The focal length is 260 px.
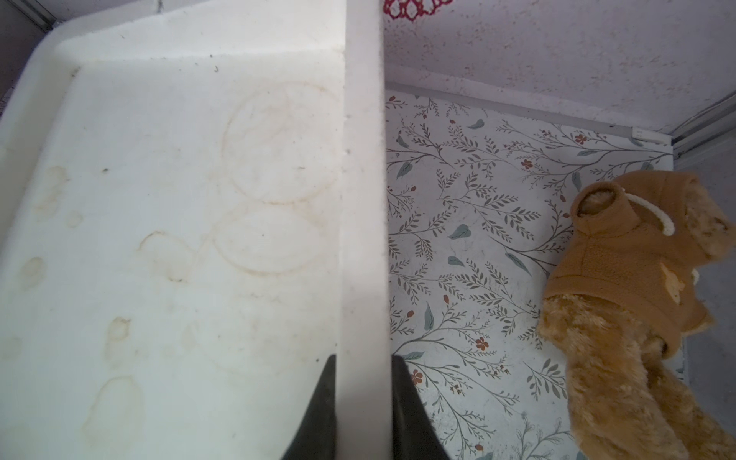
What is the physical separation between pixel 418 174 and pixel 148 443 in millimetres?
362

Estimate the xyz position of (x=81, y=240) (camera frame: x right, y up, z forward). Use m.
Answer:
(-0.133, -0.007, 0.121)

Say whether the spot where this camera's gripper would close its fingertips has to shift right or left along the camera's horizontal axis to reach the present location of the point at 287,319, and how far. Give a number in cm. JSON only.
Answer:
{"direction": "left", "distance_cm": 3.2}

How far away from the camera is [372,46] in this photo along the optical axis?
0.329ft

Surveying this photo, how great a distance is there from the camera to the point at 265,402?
98 mm

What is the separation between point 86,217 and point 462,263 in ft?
1.15

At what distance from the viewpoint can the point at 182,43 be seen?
0.455ft

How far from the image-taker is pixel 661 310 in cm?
23.7

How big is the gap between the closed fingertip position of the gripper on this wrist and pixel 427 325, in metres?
0.26

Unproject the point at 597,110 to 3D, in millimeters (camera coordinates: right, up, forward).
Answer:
(364, 167, 402)

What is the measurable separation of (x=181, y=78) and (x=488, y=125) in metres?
0.40

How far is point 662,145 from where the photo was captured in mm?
386

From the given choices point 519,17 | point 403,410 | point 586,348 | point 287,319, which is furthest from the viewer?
point 519,17

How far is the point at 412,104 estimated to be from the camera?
0.42 metres

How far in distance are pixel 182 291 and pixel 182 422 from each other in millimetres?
48

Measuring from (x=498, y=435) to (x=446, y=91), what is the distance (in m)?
0.45

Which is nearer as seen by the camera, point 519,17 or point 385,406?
point 385,406

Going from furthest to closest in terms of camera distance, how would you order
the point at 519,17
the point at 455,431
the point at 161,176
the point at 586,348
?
the point at 519,17 > the point at 455,431 > the point at 586,348 > the point at 161,176

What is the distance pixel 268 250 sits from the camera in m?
0.11

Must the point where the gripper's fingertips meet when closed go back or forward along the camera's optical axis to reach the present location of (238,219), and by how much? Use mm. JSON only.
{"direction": "forward", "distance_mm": 25}

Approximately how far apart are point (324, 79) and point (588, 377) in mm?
301

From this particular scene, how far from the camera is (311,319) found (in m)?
0.10

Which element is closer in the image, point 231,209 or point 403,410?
point 403,410

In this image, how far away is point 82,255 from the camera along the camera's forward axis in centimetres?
11.9

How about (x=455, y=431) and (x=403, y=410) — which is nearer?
(x=403, y=410)

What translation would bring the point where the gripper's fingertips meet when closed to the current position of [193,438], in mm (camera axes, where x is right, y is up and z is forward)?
(-68, -27, 5)

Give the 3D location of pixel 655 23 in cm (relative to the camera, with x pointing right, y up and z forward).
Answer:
(32.9, 21.3, 29.0)
